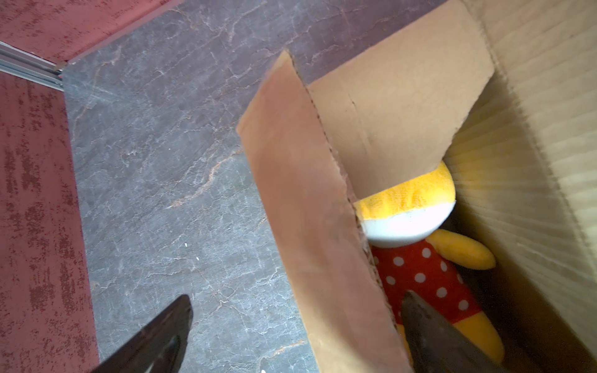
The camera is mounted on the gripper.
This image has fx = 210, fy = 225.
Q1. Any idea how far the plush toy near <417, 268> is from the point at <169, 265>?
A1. 0.360 meters

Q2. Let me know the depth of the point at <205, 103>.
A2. 0.332 meters

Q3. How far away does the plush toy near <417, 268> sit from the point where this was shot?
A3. 0.182 meters

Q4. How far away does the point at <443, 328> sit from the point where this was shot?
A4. 0.071 meters

